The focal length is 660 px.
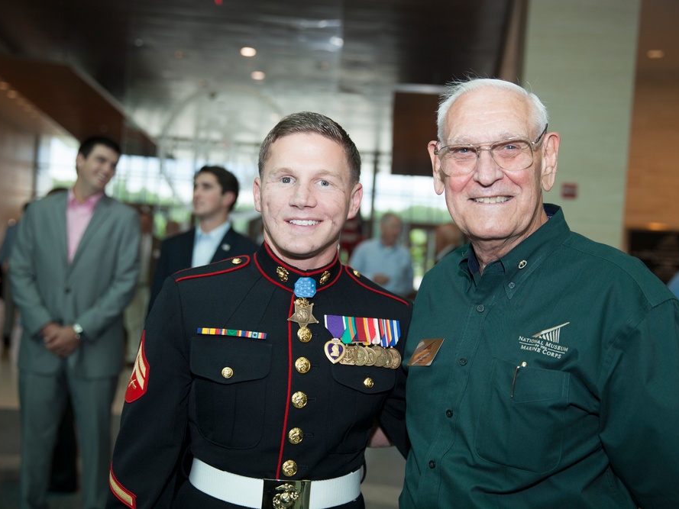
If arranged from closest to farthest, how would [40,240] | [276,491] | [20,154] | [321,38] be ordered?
[276,491]
[40,240]
[321,38]
[20,154]

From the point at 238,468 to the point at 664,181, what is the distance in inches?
339

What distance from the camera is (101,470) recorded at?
3205 mm

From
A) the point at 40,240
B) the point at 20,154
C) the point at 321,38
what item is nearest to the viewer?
the point at 40,240

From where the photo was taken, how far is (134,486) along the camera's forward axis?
149cm

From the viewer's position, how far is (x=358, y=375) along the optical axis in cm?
156

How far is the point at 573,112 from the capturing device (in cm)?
490

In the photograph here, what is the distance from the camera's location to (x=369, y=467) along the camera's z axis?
4287mm

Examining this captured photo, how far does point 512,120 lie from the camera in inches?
56.3

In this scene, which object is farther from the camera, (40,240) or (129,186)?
(129,186)

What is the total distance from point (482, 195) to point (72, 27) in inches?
293

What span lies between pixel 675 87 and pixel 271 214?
8.52 metres

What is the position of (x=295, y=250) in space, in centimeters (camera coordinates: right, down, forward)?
(-10, -1, 150)

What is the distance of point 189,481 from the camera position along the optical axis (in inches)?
61.3

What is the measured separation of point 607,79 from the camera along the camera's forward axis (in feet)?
16.1

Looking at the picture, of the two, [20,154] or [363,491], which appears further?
[20,154]

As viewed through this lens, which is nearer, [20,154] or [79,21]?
[79,21]

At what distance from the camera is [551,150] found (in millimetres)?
1515

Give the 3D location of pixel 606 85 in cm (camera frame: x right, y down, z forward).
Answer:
(199, -126, 491)

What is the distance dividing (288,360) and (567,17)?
437cm

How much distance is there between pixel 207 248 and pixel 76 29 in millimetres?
5097

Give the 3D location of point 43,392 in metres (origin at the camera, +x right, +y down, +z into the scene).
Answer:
(-1.40, 0.65, 3.14)

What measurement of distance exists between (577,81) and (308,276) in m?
4.02
